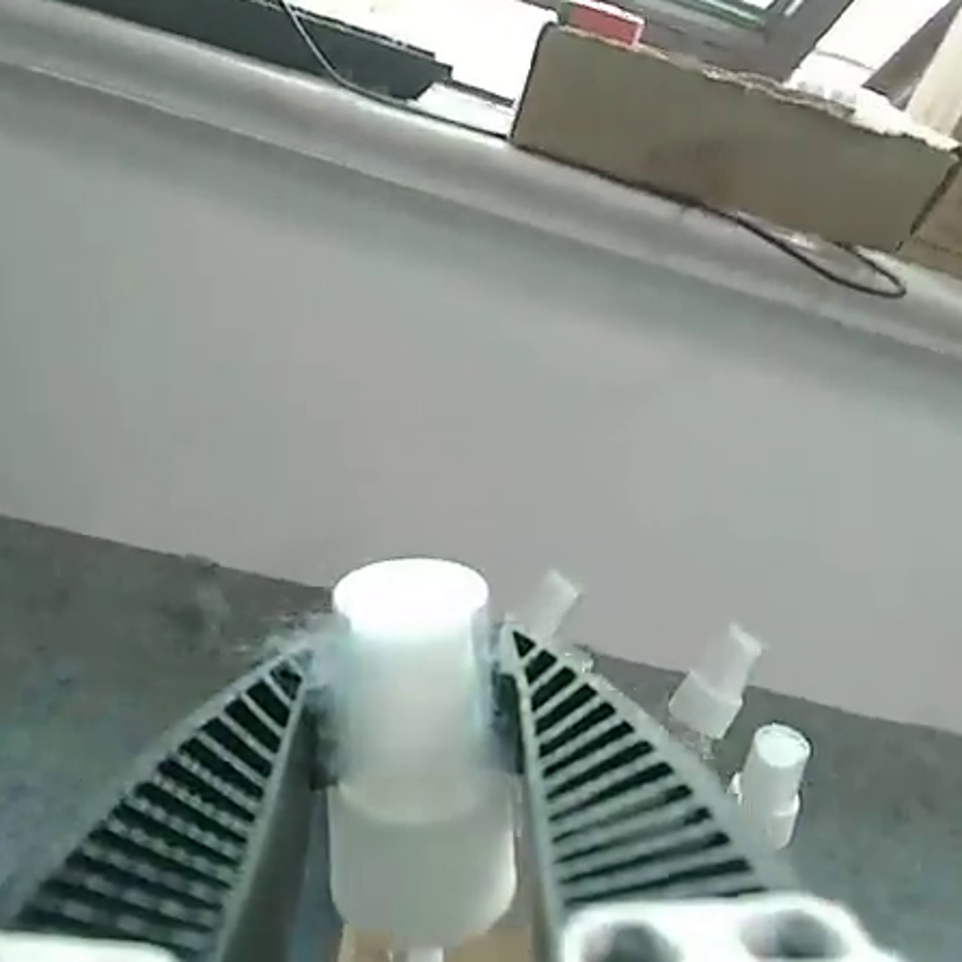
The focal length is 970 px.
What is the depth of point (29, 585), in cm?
48.4
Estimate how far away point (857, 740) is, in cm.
58.2
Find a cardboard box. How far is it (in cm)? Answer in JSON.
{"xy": [654, 119], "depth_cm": 38.7}
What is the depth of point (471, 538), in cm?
54.8
